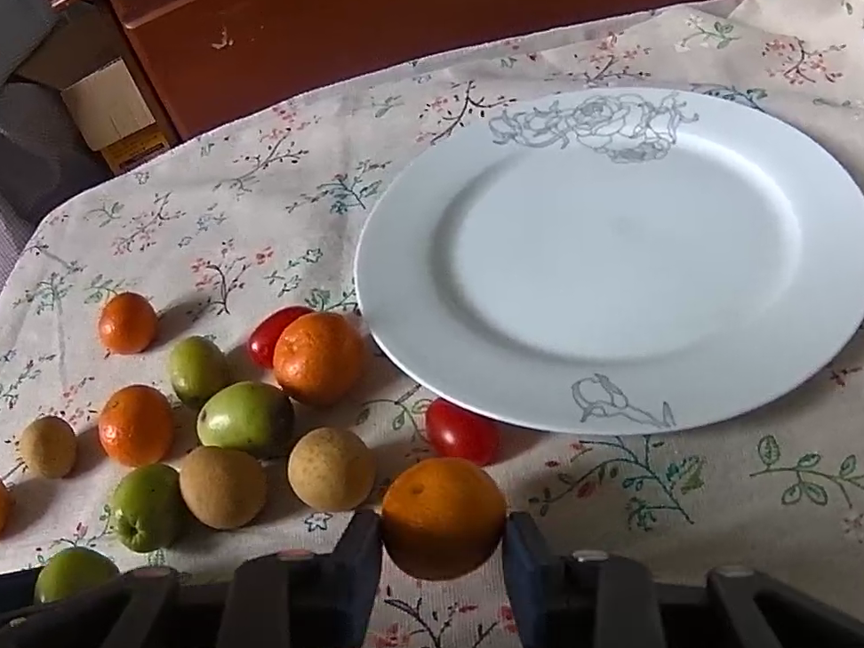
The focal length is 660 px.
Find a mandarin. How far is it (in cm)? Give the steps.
Pixel: (444, 516)
Edge pixels: (444, 457), (444, 580)
Size in pixels = 580 - 457 = 123 px
Physical size ≈ 2.7 cm
Distance from the camera = focal length * physical size / size in pixels = 660 * 2.7 / 123 = 14.5 cm
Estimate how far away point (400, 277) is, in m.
0.253
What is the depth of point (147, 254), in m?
0.358
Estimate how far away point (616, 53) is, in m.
0.357
